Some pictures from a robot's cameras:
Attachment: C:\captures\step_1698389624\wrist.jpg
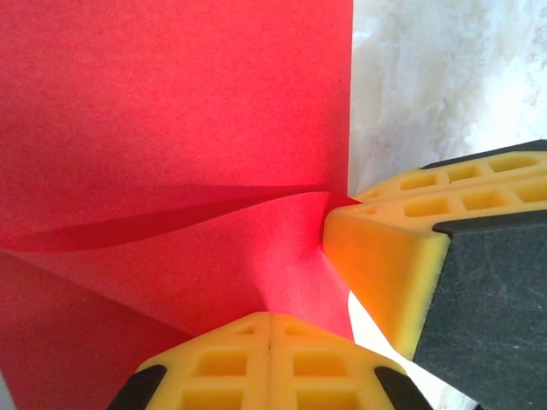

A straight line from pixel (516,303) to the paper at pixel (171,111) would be 76 millimeters long.
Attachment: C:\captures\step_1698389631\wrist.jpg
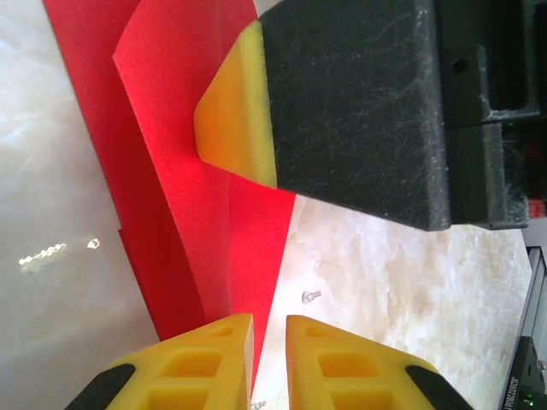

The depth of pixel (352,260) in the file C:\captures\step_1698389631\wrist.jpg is 186 millimeters.
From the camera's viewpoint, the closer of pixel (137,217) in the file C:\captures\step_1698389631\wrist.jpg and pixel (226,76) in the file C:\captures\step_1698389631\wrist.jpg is pixel (226,76) in the file C:\captures\step_1698389631\wrist.jpg.
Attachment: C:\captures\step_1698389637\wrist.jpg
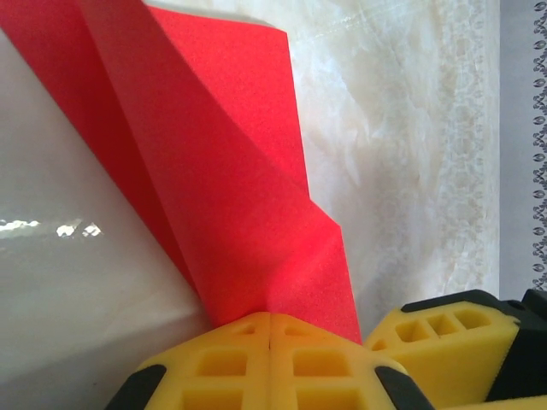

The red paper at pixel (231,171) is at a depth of 81 millimeters.
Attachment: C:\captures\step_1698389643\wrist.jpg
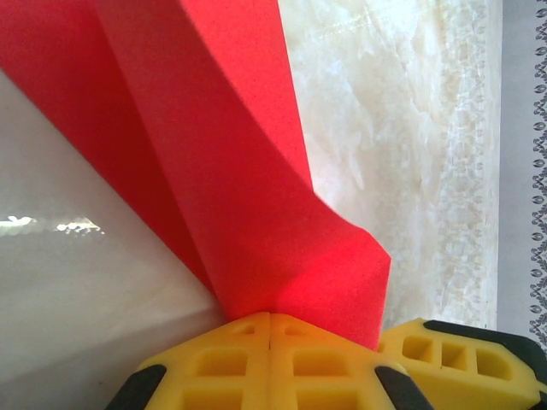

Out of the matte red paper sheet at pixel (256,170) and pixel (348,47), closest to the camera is the matte red paper sheet at pixel (256,170).
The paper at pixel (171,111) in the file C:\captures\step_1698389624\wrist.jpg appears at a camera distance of 69 millimeters.
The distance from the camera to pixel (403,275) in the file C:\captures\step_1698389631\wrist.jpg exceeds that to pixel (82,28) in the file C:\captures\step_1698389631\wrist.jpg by 121 millimeters.
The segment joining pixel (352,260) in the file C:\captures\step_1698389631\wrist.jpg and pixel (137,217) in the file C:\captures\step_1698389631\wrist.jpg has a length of 123 millimeters.
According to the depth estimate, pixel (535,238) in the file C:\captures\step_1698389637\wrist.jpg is 530 millimeters from the camera.
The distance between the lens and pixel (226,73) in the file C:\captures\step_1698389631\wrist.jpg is 73 millimeters.
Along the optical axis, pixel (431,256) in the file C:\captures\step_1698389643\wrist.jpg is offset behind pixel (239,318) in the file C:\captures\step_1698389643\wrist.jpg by 146 millimeters.
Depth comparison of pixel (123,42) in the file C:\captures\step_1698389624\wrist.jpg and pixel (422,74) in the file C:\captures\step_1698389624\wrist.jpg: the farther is pixel (422,74) in the file C:\captures\step_1698389624\wrist.jpg.
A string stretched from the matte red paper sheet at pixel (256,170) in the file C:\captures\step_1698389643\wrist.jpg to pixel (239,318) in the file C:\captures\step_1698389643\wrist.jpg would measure 40 millimeters.
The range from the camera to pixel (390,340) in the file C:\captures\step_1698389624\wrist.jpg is 77 millimeters.
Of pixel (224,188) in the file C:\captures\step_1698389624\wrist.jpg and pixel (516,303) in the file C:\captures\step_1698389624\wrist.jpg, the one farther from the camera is pixel (224,188) in the file C:\captures\step_1698389624\wrist.jpg.
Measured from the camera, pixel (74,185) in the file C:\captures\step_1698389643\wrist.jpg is 62 millimeters away.
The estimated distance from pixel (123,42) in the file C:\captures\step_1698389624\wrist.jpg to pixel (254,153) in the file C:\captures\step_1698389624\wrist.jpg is 37 millimeters.
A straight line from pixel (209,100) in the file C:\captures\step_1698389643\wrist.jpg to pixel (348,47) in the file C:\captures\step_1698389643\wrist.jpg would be 93 millimeters long.
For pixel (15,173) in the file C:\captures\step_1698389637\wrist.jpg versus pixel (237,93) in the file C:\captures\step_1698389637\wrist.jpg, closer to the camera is pixel (15,173) in the file C:\captures\step_1698389637\wrist.jpg.
